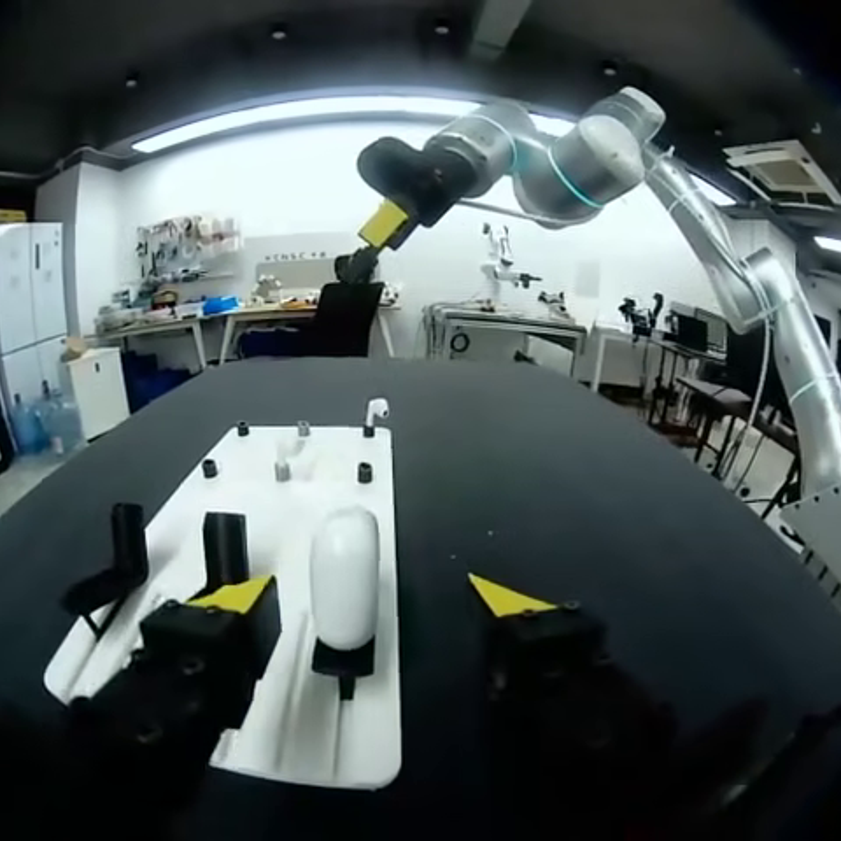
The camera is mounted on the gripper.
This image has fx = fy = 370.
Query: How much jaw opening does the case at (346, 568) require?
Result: 2.2 cm.
